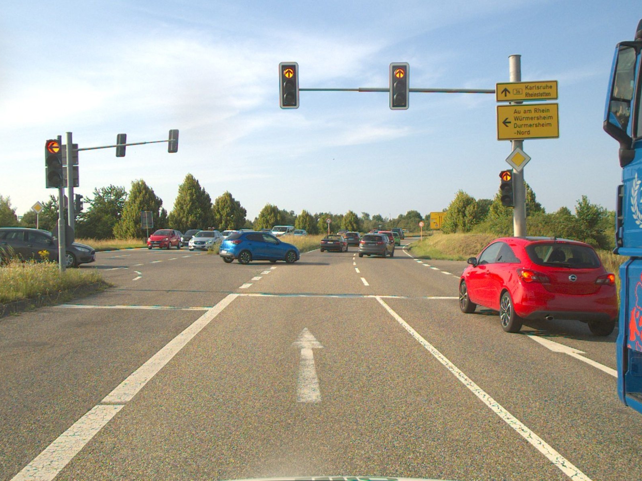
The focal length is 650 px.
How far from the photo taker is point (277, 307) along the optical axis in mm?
13411

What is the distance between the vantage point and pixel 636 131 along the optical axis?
16.4 ft

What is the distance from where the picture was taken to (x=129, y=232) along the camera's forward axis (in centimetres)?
7838

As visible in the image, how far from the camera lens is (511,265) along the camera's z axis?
10.5m

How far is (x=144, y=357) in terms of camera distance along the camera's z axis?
7.79m

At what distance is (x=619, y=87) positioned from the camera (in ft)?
15.6

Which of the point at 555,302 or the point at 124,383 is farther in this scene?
the point at 555,302

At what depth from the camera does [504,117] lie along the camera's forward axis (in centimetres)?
2131

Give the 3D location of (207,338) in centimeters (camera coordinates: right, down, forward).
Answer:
(-165, 136, 938)

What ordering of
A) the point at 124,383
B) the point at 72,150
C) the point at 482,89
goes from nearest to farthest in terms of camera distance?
the point at 124,383
the point at 482,89
the point at 72,150

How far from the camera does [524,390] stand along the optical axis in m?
6.41

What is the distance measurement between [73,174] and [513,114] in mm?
30191

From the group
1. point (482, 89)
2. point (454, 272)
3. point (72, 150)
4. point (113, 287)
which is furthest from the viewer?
point (72, 150)

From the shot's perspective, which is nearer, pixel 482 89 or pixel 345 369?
pixel 345 369

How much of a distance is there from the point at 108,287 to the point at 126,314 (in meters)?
5.55

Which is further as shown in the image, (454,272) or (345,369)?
(454,272)

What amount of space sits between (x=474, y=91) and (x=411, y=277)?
20.8 ft

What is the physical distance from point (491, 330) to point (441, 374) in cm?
375

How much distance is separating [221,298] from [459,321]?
5710 millimetres

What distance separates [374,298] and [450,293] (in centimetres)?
261

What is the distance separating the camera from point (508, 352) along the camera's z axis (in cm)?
865

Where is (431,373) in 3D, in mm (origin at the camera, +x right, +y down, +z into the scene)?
(1222, 1398, 7165)

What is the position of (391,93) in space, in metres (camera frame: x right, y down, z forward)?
(2.34, -4.64, 21.45)
